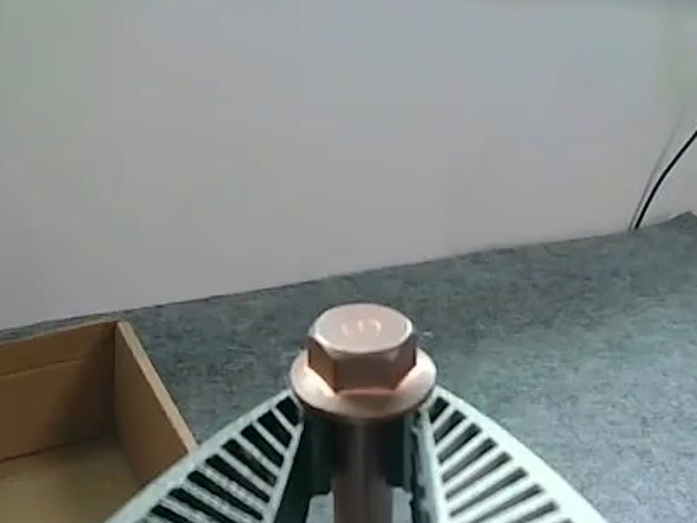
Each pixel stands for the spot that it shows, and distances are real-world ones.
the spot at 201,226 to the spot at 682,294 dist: 391 millimeters
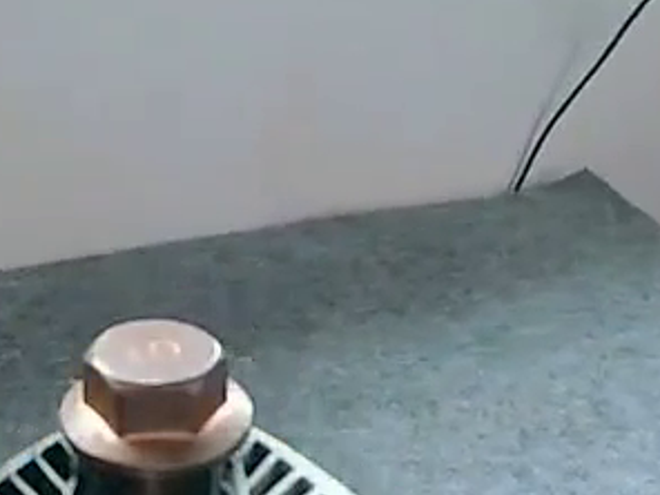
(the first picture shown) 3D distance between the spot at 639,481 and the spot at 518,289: 193 millimeters
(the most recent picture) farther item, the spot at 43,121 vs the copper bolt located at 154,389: The spot at 43,121
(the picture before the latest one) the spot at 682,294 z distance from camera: 615 millimeters
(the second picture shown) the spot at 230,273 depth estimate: 547 millimeters
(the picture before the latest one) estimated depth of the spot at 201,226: 481 millimeters
